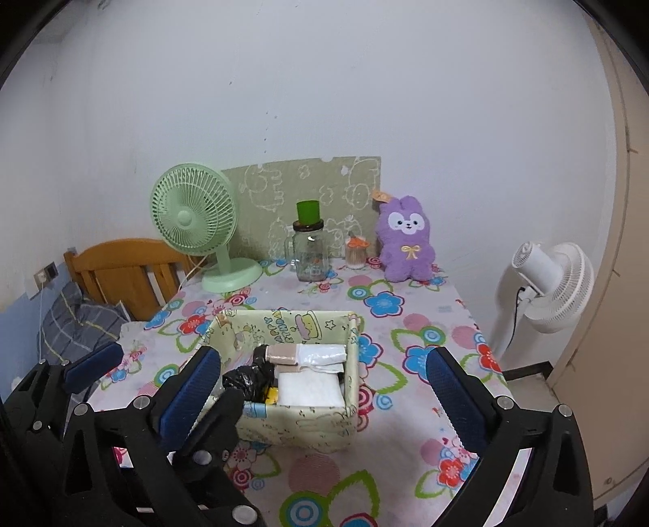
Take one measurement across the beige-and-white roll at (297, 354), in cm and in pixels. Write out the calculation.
True size: about 9.1 cm
Edge pixels: (265, 354), (346, 356)
Size in pixels = sqrt((346 - 265)^2 + (356 - 354)^2) = 81 px
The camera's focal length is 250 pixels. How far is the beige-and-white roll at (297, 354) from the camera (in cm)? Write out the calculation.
Depth = focal length * true size / size in pixels = 250 * 9.1 / 81 = 28.1 cm
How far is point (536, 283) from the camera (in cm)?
51.8
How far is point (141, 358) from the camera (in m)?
0.381
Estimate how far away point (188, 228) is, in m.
0.468
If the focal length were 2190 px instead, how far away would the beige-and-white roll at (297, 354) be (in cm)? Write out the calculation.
Depth = focal length * true size / size in pixels = 2190 * 9.1 / 81 = 246.0 cm
